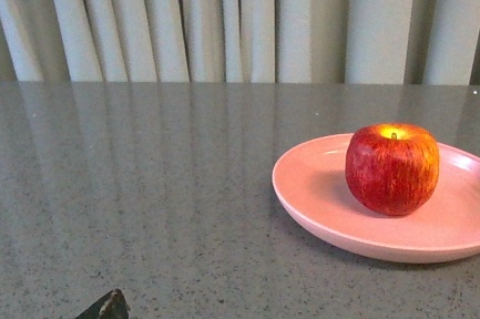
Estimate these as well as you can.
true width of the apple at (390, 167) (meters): 0.069
